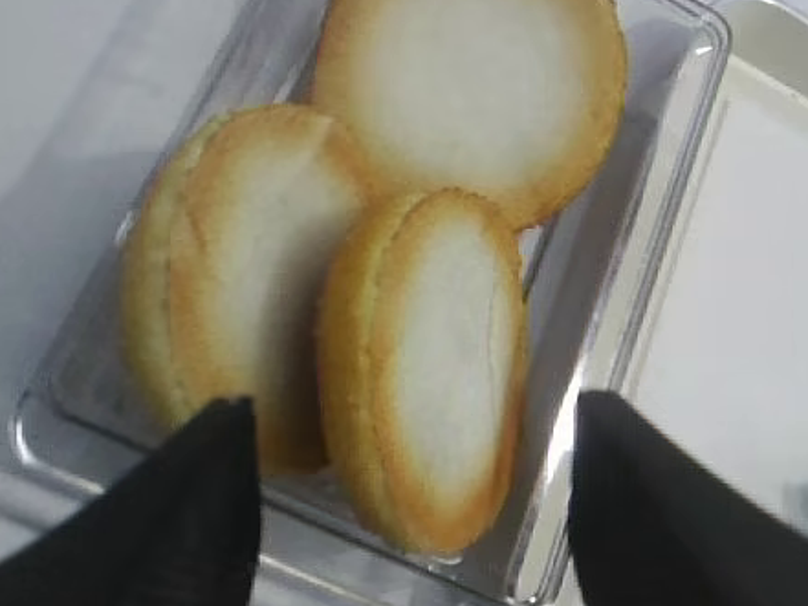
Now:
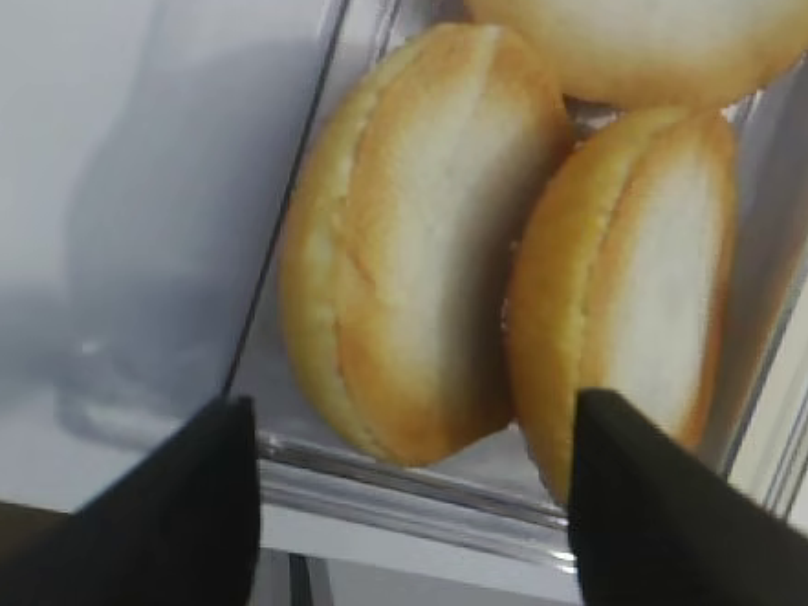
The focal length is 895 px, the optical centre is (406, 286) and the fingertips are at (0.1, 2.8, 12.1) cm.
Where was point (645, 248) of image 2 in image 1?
[434, 270]
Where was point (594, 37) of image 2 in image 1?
[410, 163]
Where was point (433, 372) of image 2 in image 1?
[250, 366]
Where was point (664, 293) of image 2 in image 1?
[454, 329]
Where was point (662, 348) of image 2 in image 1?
[452, 380]
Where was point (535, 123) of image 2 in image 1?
[358, 208]
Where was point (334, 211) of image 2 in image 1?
[182, 177]
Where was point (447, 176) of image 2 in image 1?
[280, 204]
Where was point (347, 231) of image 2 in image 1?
[190, 196]
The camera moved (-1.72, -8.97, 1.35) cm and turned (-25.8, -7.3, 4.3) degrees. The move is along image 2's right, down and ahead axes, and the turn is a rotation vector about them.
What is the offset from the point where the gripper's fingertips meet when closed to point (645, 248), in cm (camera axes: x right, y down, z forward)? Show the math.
Same point in image 1: (434, 270)
Lens distortion: small
With the camera's turn undone = (434, 270) rotated by (25.8, 7.3, -4.3) degrees = (543, -177)
Parallax in y = -177 - 248 = -425 px
Pixels from centre = -177 - 286 = -463 px
Depth = (focal length × move down - pixels from centre × move ahead) / parallax = (895 × (-8.97) - (-463) × 1.35) / (-425) = (-8028.15 - (-625.05)) / (-425) = -7403.1 / (-425) = 17.4 cm
Right of the camera = (x - centre x) × depth / focal length = (645 - 406) × 17.4 / 895 = 4.6 cm
Down from the camera = (y - centre y) × depth / focal length = (248 - 286) × 17.4 / 895 = -0.7 cm
From the fingertips = (right, down, depth) - fingertips = (4.6, -0.7, 17.4) - (0.1, 2.8, 12.1) = (4.5, -3.5, 5.3) cm
Would closing now pinch that exact spot? no
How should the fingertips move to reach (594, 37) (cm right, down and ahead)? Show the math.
Same point in image 1: (410, 163)
Lens distortion: small
With the camera's turn undone = (410, 163) rotated by (25.8, 7.3, -4.3) degrees = (510, -318)
Parallax in y = -318 - 37 = -355 px
Pixels from centre = -318 - 286 = -604 px
Depth = (focal length × move down - pixels from centre × move ahead) / parallax = (895 × (-8.97) - (-604) × 1.35) / (-355) = (-8028.15 - (-815.4)) / (-355) = -7212.75 / (-355) = 20.3 cm
Right of the camera = (x - centre x) × depth / focal length = (594 - 406) × 20.3 / 895 = 4.3 cm
Down from the camera = (y - centre y) × depth / focal length = (37 - 286) × 20.3 / 895 = -5.6 cm
From the fingertips = (right, down, depth) - fingertips = (4.3, -5.6, 20.3) - (0.1, 2.8, 12.1) = (4.2, -8.4, 8.2) cm
Would closing now pinch that exact spot? no
